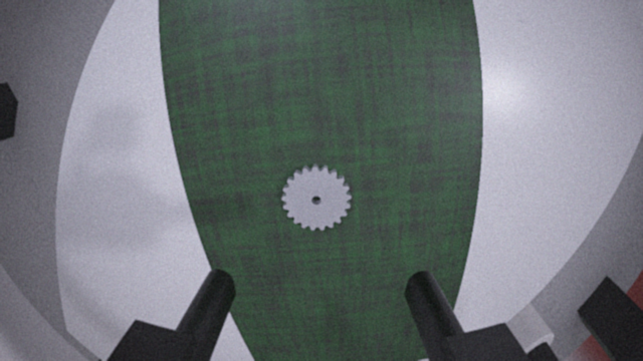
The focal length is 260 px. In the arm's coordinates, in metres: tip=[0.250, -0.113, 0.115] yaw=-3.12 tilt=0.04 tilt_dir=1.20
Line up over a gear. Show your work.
Gear: pixel (319, 188)
Where the gripper would land: (323, 191)
Offset right in the picture ~ -0.002 m
Offset up in the picture ~ 0.002 m
Picture right, in the arm's axes = (cos(yaw), sin(yaw)) = (cos(-3.12), sin(-3.12)) = (-1.000, -0.022)
Picture up, in the arm's axes = (-sin(yaw), cos(yaw)) = (0.022, -1.000)
Move = offset right * picture right + offset up * picture up = -0.002 * (-1.000, -0.022) + 0.002 * (0.022, -1.000) = (0.002, -0.002) m
New position = tip + move = (0.250, -0.113) + (0.002, -0.002) = (0.252, -0.115) m
Length of the move = sqrt(0.002**2 + (-0.002)**2) = 0.003 m
Lined up to begin with (within 0.02 m)? 0.003 < 0.02, so yes
